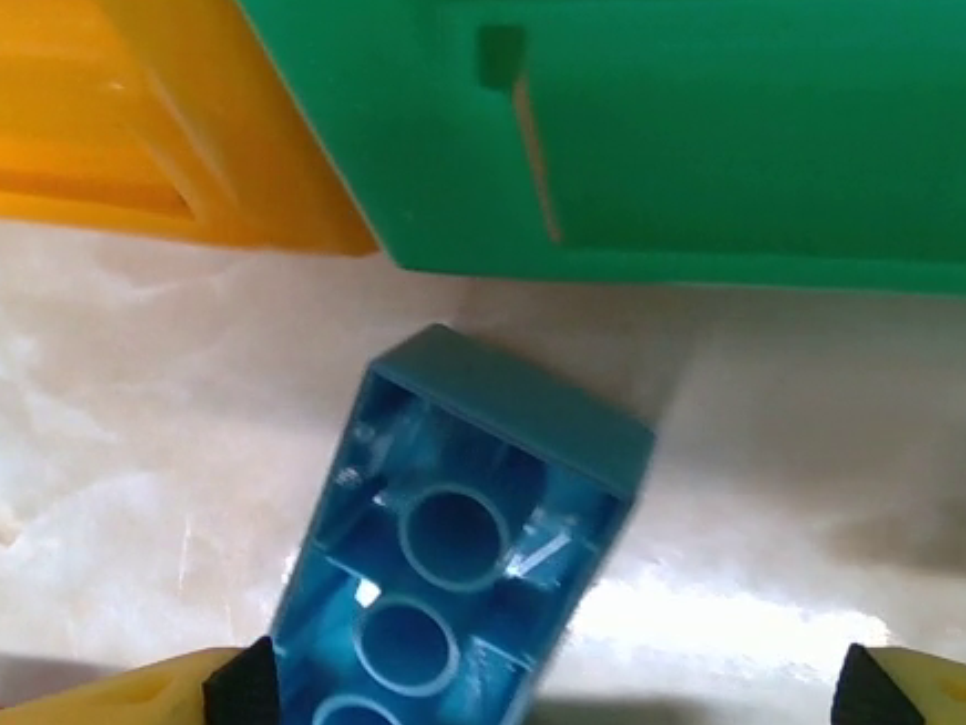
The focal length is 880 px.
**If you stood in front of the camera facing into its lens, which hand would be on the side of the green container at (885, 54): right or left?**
Left

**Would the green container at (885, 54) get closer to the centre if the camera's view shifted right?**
Yes

